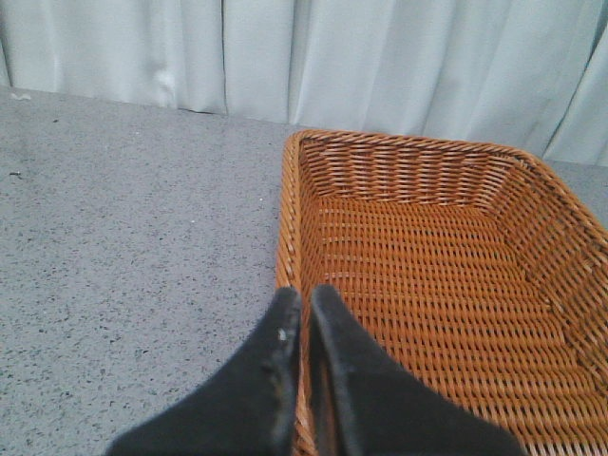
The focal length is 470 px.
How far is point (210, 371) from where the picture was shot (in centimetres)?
28.6

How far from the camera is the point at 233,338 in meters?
0.309

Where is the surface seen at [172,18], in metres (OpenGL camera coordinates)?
(-0.155, 0.223, -0.552)

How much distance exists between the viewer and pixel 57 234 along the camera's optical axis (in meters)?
0.377

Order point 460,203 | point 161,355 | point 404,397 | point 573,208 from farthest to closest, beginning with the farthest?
1. point 460,203
2. point 573,208
3. point 161,355
4. point 404,397

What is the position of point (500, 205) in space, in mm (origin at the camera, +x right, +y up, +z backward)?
(186, 3, -449)

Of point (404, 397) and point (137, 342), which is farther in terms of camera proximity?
point (137, 342)

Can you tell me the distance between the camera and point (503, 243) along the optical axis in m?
0.418

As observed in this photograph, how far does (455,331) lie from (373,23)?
370mm

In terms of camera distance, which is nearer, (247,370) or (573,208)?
(247,370)

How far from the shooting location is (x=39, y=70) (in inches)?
23.59

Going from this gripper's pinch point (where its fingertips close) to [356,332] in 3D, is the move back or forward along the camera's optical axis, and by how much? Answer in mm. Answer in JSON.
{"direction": "back", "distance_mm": 30}

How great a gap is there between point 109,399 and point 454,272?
10.31 inches

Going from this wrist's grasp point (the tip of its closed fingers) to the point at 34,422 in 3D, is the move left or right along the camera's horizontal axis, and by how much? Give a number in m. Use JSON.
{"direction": "left", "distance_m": 0.141}

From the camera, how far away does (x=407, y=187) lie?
18.09 inches

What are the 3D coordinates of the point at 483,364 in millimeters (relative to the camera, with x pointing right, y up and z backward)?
(114, -99, -301)

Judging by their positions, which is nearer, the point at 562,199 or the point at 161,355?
the point at 161,355

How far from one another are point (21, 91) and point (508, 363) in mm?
628

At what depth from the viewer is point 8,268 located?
0.339m

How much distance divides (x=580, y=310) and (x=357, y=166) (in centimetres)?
21.7

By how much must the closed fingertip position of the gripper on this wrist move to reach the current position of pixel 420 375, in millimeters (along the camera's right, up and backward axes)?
(71, -69, -172)

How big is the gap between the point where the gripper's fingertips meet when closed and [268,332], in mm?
33

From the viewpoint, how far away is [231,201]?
1.472 feet

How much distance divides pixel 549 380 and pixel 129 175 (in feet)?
1.297

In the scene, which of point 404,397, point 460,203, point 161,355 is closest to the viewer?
point 404,397

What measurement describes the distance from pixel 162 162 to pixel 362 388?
0.462 meters

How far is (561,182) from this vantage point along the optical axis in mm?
405
